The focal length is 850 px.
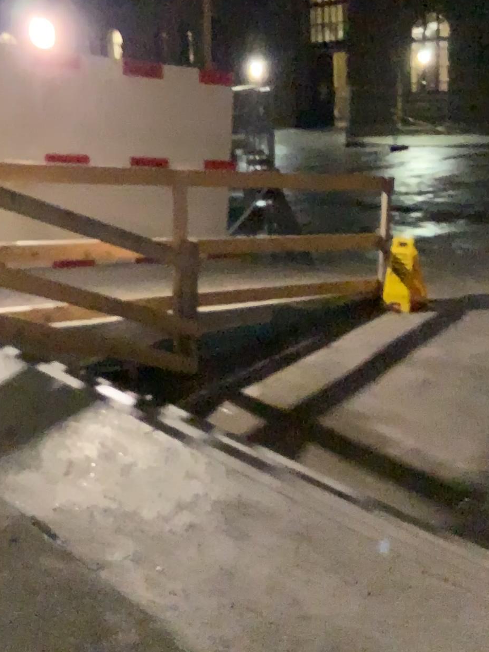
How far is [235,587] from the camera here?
232 centimetres

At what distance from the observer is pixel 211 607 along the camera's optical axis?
88.1 inches

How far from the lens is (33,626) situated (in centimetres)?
221

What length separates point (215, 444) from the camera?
11.0 feet

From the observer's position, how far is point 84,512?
2760mm

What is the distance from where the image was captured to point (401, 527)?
2803mm

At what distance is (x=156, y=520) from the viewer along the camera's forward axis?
269 cm

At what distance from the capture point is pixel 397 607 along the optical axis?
2209mm

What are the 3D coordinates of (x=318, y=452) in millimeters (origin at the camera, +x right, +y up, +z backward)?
(414, -711, -4837)

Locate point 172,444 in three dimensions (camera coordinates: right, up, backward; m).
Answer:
(-0.28, -0.45, -3.26)

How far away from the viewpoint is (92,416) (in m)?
3.58

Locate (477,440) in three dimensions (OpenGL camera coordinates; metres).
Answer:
(1.36, -0.67, -5.05)
